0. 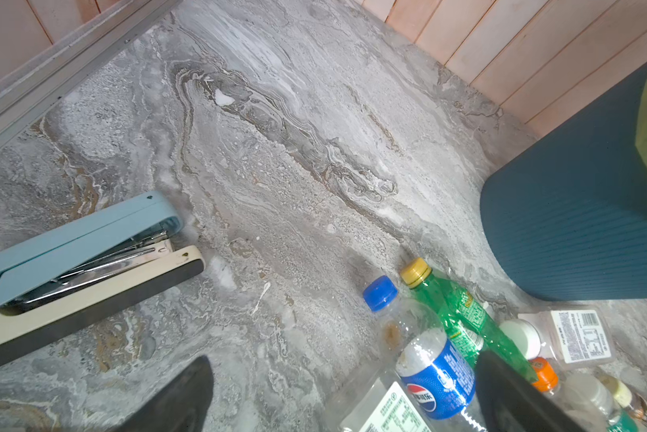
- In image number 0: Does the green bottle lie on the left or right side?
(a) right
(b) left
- (a)
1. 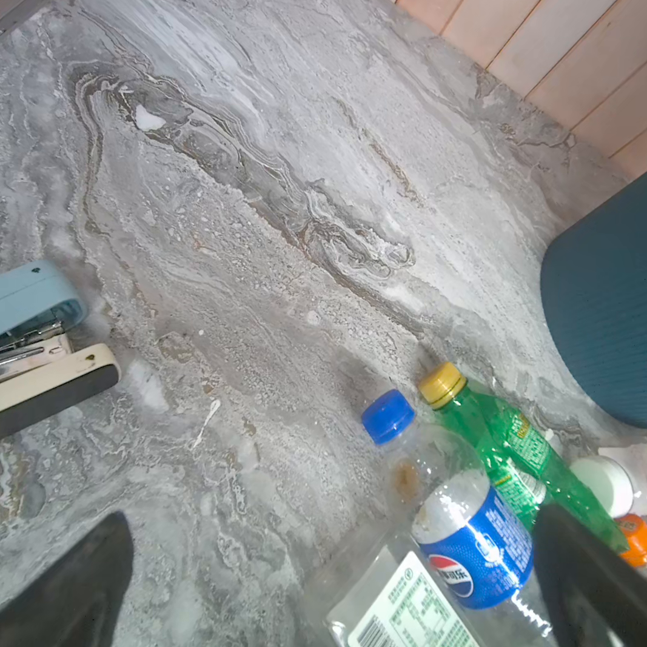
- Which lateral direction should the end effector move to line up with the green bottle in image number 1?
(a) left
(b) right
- (b)
